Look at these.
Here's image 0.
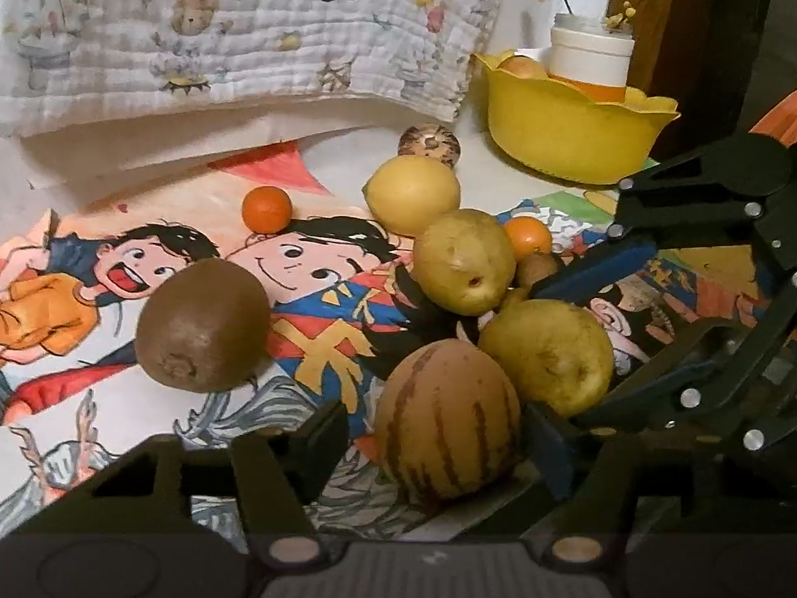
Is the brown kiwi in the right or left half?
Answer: left
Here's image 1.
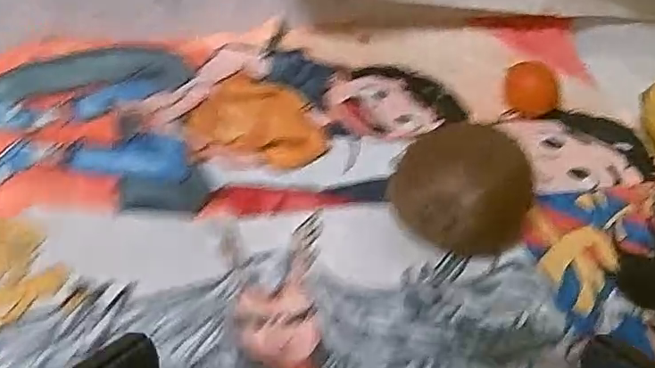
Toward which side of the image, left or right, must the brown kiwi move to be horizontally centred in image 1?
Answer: left
